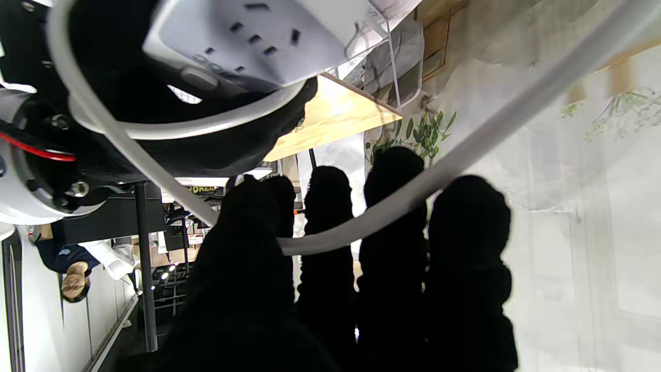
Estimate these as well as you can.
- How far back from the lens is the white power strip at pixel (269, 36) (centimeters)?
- 9.0 cm
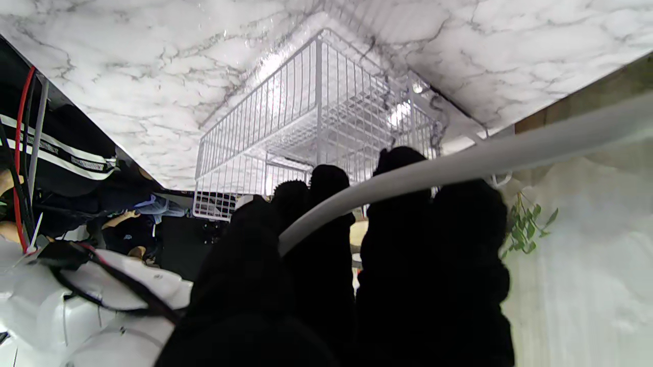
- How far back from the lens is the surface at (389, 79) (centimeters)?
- 36.3 cm
